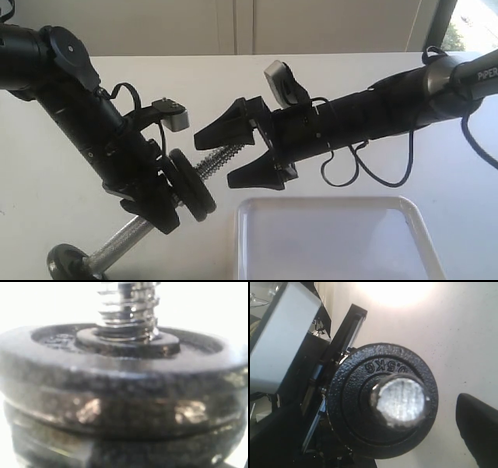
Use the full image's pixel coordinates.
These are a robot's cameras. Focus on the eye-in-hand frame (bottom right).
Laterally, the plate @ (x=354, y=390) lies away from the gripper tips by 12 mm to the left.
From the lens, the plate @ (x=354, y=390) is about 103 mm away.
Judging by the wrist camera, the tool tip reaches alignment with the plate @ (x=354, y=390) by moving up.
